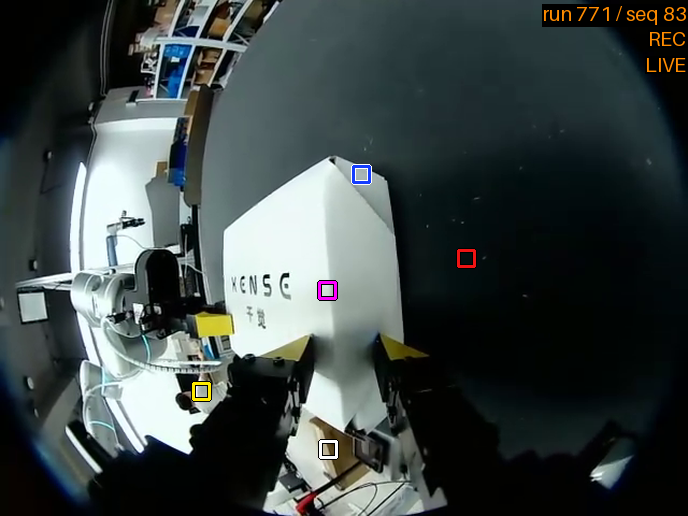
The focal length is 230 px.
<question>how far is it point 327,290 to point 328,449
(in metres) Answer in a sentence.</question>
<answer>In the real scene, point 327,290 and point 328,449 are separated by 1.257 m, point to point.</answer>
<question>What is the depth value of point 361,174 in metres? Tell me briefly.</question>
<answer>The range from the camera to point 361,174 is 0.107 m.</answer>
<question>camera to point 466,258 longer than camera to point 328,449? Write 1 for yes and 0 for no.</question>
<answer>0</answer>
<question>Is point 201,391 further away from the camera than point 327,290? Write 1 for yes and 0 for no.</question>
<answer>1</answer>
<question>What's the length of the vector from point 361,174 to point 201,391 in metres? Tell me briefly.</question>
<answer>The 3D distance between point 361,174 and point 201,391 comes to 2.533 m.</answer>
